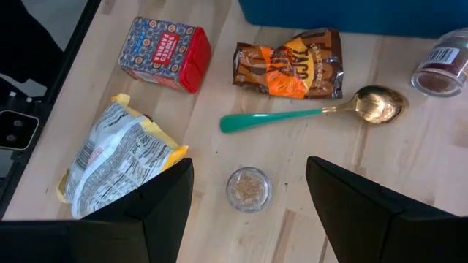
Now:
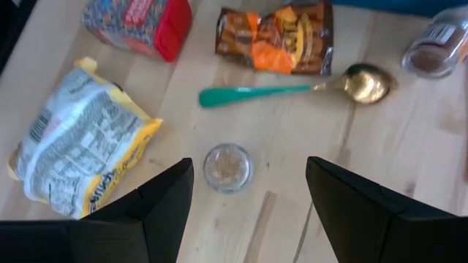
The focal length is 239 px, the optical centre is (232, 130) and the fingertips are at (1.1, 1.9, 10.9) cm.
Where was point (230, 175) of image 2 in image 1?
[251, 196]
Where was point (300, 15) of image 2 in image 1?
[309, 45]
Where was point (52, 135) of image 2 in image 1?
[95, 163]
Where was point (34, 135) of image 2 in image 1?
[80, 163]
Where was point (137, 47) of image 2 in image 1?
[165, 82]
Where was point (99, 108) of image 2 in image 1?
[134, 138]
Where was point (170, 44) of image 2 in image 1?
[192, 79]
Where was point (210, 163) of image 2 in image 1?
[233, 185]
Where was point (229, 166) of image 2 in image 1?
[250, 187]
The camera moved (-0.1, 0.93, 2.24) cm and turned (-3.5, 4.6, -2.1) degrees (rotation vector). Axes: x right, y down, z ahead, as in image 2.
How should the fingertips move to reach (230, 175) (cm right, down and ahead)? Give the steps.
Same point in image 1: (251, 196)
Lens distortion: small
With the camera's turn undone = (251, 196) rotated by (3.5, -4.6, 2.1) degrees = (230, 181)
Shift in y = 181 − 175 = 6 px, too small to triangulate
Depth ≈ 17.6 cm
Right of the camera = (x − centre x) × depth / focal length = (230 − 232) × 17.6 / 239 = -0.1 cm
Down from the camera = (y − centre y) × depth / focal length = (175 − 130) × 17.6 / 239 = 3.3 cm
Offset = (right, down, depth) − fingertips = (-0.1, 3.3, 17.6) − (1.1, 1.9, 10.9) = (-1.2, 1.4, 6.7) cm
Would closing now pinch that exact spot? no
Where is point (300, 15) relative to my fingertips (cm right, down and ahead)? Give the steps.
Same point in image 1: (309, 45)
Lens distortion: small
With the camera's turn undone = (309, 45) rotated by (3.5, -4.6, 2.1) degrees = (293, 33)
Shift in y = 33 − 15 = 18 px
Pixels from centre = 33 − 130 = -97 px
Depth = (focal length × move down − pixels from centre × move ahead) / shift = (239 × 0.93 − (-97) × 2.24) / 18 = (222.27 − (-217.28)) / 18 = 439.55 / 18 = 24.4 cm
Right of the camera = (x − centre x) × depth / focal length = (300 − 232) × 24.4 / 239 = 6.9 cm
Down from the camera = (y − centre y) × depth / focal length = (15 − 130) × 24.4 / 239 = -11.7 cm
Offset = (right, down, depth) − fingertips = (6.9, -11.7, 24.4) − (1.1, 1.9, 10.9) = (5.8, -13.6, 13.5) cm
Would closing now pinch that exact spot? no
